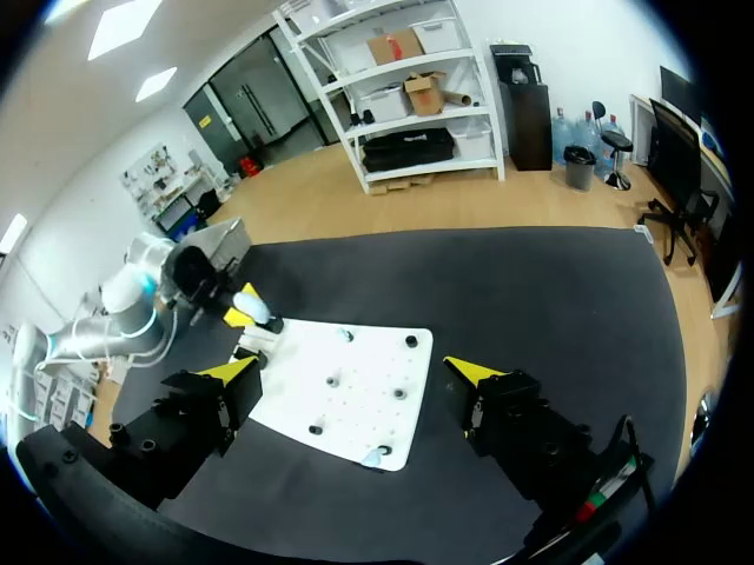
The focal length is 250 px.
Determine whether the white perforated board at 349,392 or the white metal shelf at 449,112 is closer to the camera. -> white perforated board
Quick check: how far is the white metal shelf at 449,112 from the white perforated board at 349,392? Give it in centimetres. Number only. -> 170.6
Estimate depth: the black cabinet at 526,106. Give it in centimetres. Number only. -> 115.9
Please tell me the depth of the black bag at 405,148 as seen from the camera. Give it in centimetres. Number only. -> 178.5
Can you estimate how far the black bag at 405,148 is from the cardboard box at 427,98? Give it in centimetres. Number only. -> 56.3
